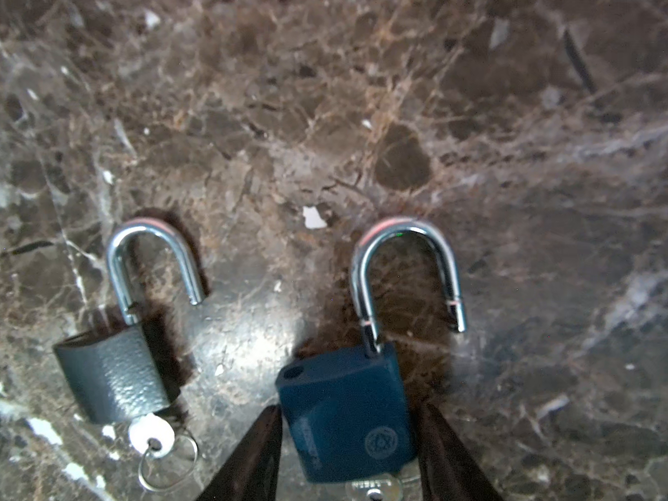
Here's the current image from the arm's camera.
From where the picture was taken, the point at <449, 90> is about 8 cm away.
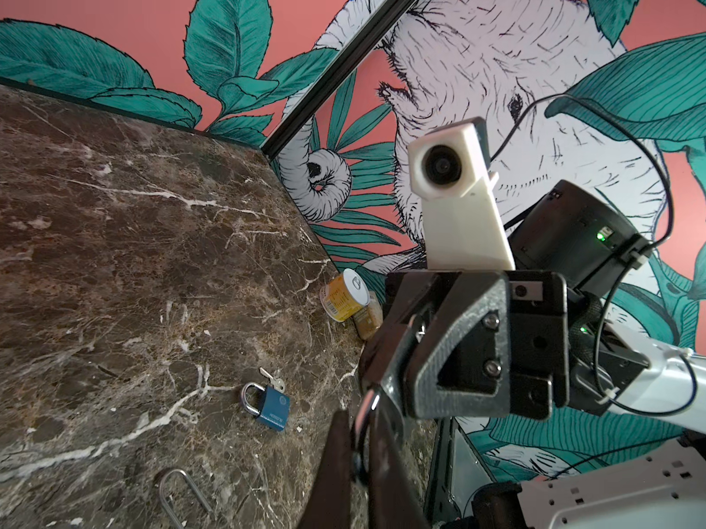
From where the picture was taken, the point at <234, 447> is about 31 cm away.
